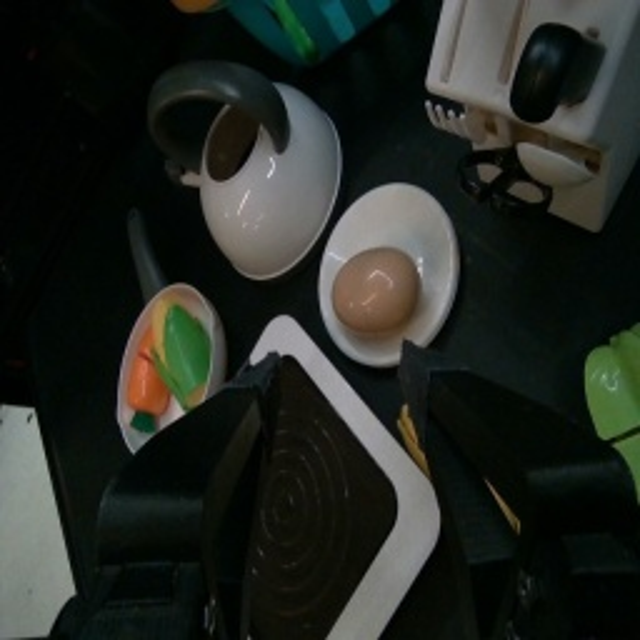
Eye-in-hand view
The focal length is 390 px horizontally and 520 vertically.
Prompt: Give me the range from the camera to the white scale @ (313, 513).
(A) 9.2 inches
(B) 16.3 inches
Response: A

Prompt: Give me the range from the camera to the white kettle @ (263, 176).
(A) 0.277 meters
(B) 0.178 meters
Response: A

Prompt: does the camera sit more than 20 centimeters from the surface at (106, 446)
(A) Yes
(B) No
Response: A

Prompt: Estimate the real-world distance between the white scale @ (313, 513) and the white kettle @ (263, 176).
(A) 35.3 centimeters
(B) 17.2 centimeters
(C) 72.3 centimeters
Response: B

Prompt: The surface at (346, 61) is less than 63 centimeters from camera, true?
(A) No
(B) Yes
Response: B

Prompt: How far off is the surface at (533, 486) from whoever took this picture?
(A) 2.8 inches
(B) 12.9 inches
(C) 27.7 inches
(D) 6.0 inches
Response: A

